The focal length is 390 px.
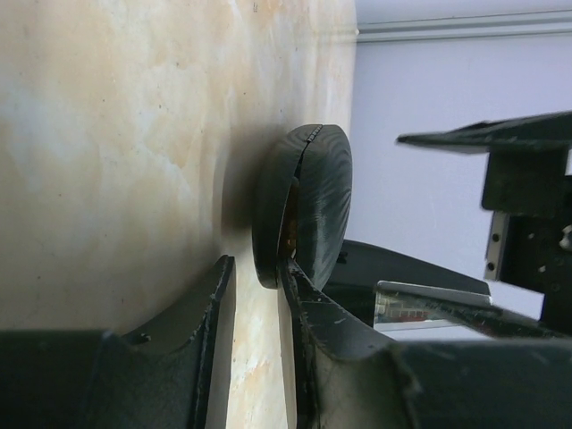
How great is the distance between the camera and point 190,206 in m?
0.12

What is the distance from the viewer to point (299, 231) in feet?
0.51

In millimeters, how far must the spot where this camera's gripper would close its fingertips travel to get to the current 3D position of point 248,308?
57

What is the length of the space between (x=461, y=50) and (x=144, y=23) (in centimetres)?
76.9

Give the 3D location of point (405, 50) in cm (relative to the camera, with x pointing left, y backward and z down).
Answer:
(-22.5, -74.9, -31.1)

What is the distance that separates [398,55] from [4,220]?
2.619ft

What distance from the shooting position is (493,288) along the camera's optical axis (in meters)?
0.70

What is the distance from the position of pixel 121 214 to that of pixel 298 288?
0.05m

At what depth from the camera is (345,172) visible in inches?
7.40

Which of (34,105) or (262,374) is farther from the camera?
(262,374)

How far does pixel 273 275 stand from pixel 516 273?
0.616 feet

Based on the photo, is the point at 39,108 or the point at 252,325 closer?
the point at 39,108

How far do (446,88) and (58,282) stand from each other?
0.78m

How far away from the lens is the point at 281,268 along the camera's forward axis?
141 mm

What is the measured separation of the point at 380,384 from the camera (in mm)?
44

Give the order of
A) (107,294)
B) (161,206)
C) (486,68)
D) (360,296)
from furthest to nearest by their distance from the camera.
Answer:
(486,68)
(360,296)
(161,206)
(107,294)

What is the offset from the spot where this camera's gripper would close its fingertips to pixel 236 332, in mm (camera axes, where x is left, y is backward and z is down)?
(12, -32, 37)

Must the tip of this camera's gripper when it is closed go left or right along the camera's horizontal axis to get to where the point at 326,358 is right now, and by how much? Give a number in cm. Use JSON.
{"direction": "right", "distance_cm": 1.9}

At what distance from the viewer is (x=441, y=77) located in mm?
734

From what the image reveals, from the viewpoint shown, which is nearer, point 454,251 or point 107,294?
point 107,294

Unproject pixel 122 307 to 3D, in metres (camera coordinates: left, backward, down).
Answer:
(0.041, -0.094, 0.023)

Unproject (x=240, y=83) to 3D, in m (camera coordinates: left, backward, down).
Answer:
(0.019, -0.161, -0.055)

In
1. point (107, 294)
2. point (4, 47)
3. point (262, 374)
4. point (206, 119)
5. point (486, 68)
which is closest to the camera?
point (4, 47)

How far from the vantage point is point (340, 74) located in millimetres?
502

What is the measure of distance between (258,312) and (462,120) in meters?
0.65

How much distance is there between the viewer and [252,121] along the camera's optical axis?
7.02 inches

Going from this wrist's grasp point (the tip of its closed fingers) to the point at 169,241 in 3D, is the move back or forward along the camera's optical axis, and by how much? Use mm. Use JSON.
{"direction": "back", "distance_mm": 36}
